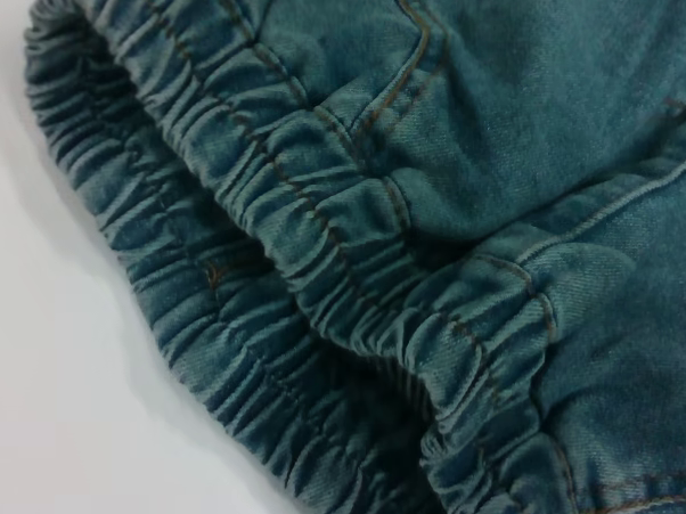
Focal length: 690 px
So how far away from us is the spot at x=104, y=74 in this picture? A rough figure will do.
0.19m
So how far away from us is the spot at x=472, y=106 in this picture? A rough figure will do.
0.21m
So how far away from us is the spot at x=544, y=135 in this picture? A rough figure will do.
0.21m
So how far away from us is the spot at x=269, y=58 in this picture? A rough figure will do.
0.19m
